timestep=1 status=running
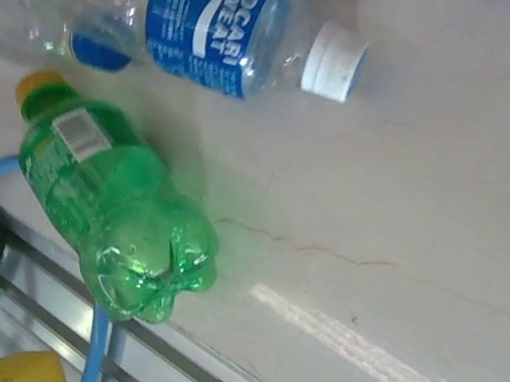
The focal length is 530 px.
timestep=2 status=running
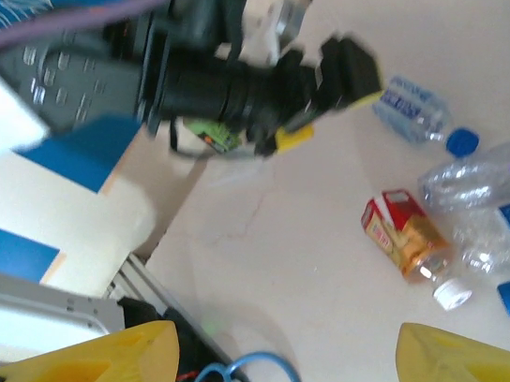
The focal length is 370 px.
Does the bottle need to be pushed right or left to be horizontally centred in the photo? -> left
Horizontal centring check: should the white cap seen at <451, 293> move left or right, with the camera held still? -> left
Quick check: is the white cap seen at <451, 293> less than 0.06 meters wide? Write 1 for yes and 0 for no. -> 1
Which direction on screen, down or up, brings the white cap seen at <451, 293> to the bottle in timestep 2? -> up
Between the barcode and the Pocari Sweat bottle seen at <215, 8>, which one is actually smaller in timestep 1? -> the barcode
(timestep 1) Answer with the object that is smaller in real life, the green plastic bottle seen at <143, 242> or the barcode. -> the barcode
